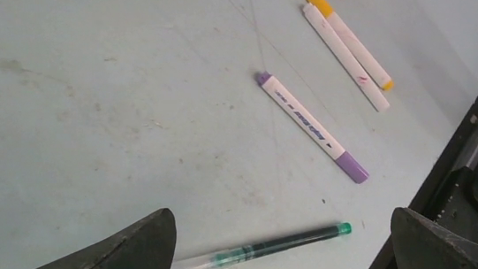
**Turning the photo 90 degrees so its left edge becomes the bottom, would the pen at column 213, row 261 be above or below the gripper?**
Below.

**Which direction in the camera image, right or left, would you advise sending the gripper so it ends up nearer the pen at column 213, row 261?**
Left.

